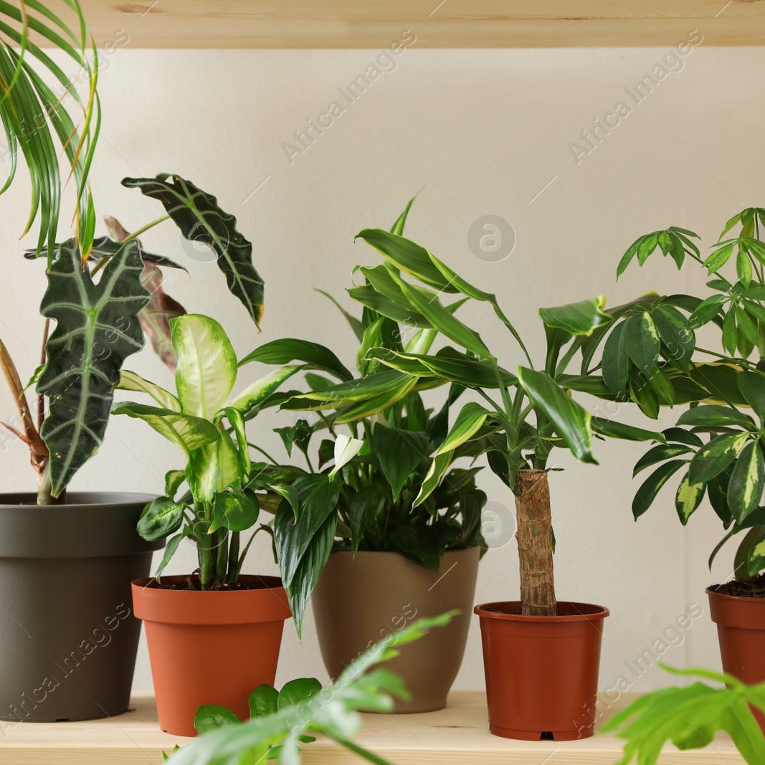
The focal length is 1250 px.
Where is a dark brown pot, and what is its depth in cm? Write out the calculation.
Location: (392, 607)
Edges: (317, 586), (466, 642)
Span in the image = sqrt((466 - 317)^2 + (642 - 586)^2) = 159 px
True span: about 14.3 cm
Depth = focal length * true span / span in the image = 1250 * 14.3 / 159 = 112.4 cm
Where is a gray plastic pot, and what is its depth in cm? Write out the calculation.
Location: (48, 600)
Edges: (32, 495), (64, 719)
Span in the image = sqrt((64 - 32)^2 + (719 - 495)^2) = 226 px
True span: about 19.9 cm
Depth = focal length * true span / span in the image = 1250 * 19.9 / 226 = 110.1 cm
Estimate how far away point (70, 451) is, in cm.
101.9
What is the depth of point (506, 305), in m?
1.32
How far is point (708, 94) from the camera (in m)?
1.31
